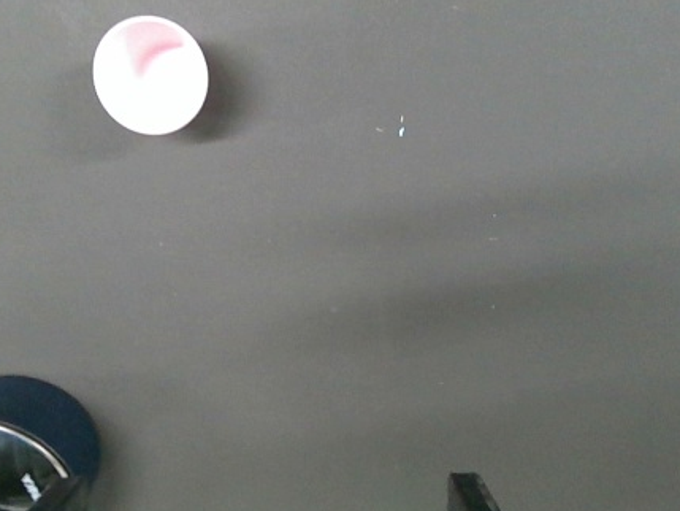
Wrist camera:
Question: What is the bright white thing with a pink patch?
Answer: It is a round object seen from above, perhaps a cup or a lid.

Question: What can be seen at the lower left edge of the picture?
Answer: A rounded dark blue object with a shiny rim and a dark, glossy top is partly in view there.

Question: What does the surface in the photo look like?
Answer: It is a plain, dark grey surface with a few small light specks on it.

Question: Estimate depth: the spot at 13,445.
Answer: 48.0cm

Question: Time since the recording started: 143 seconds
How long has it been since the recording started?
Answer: 143 seconds

